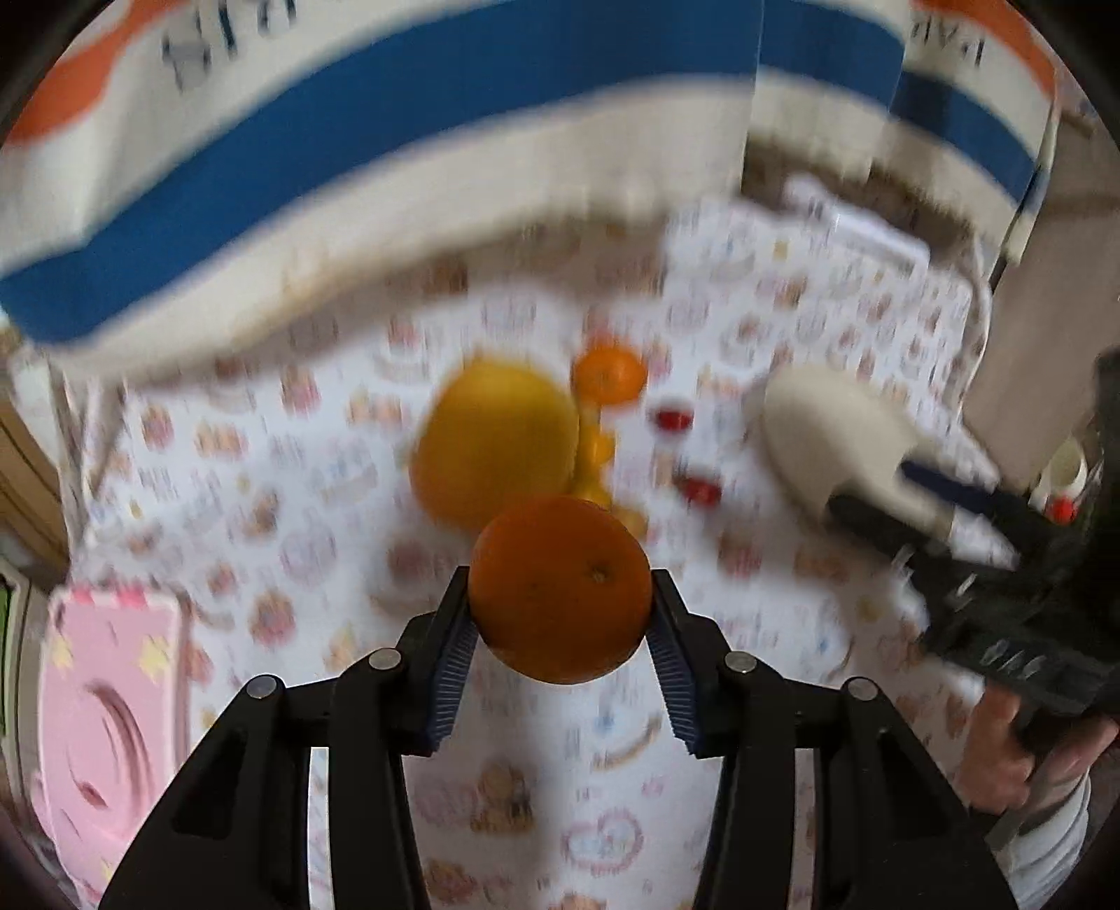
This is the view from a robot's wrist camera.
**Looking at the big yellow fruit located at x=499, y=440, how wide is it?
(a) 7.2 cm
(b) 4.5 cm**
a

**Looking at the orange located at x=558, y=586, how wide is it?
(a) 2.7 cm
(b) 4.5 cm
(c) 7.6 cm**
b

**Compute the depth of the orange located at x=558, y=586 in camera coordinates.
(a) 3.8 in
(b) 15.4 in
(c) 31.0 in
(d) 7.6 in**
a

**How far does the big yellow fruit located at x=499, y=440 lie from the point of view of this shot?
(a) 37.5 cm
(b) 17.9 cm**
b

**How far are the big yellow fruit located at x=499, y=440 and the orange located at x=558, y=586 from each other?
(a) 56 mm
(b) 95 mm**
b

